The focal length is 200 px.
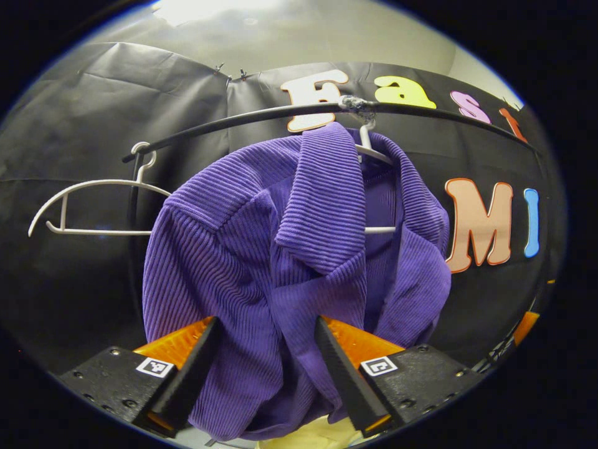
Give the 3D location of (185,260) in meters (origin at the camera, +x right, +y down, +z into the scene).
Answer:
(-0.067, 0.025, 0.103)

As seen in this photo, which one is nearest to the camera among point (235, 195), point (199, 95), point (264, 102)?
point (235, 195)

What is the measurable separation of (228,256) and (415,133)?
61.5cm

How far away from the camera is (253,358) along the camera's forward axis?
11.3 cm

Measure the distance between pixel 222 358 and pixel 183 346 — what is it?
0.052m

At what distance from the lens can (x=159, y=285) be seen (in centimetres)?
9.1

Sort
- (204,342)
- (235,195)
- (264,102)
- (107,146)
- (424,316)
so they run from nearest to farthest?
1. (204,342)
2. (235,195)
3. (424,316)
4. (107,146)
5. (264,102)

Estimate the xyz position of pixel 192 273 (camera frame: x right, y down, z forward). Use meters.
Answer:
(-0.065, 0.035, 0.107)

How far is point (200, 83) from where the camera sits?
1.738 ft

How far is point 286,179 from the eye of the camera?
0.437 ft

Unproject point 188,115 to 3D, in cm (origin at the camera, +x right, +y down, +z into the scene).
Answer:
(-33.7, -40.9, 47.8)

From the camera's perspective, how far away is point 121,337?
0.856ft

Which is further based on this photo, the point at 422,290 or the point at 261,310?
the point at 422,290

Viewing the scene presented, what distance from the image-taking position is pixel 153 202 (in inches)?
15.10

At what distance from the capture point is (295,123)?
0.589 meters

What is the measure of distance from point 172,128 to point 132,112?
5.62 inches

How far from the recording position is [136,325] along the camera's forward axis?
12.39 inches

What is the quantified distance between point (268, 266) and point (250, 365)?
0.301 ft

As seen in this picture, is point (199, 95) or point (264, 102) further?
point (264, 102)

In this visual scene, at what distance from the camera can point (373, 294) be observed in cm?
19.6

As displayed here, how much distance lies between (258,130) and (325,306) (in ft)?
2.235

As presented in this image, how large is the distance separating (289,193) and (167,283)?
10.1cm

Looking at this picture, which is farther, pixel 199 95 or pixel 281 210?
pixel 199 95
